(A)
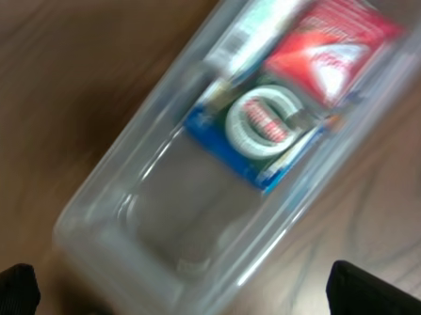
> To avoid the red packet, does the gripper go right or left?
left
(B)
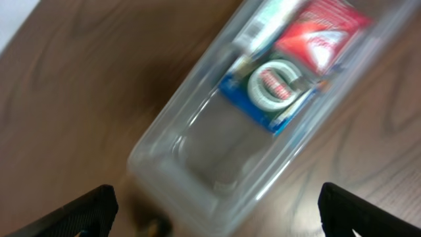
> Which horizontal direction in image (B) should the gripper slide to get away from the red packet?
left
